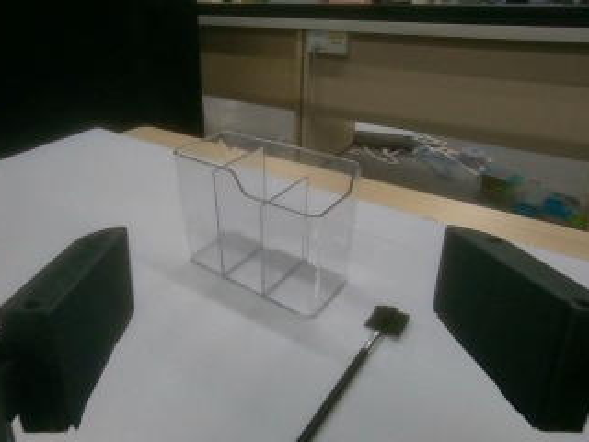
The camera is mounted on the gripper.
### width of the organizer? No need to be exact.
13 centimetres

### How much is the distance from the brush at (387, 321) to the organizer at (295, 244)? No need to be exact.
9 centimetres

